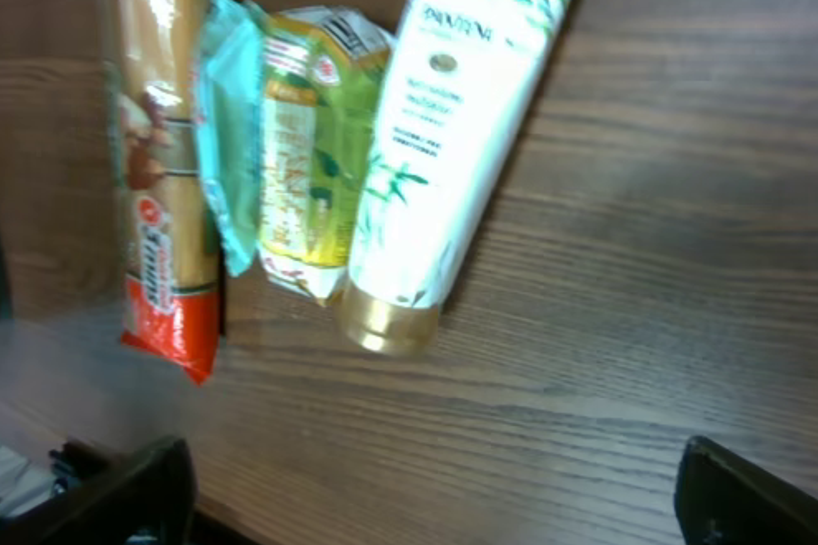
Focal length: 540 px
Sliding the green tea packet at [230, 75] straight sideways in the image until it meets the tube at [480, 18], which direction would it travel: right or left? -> right
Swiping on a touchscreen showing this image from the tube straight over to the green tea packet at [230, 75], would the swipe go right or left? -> left
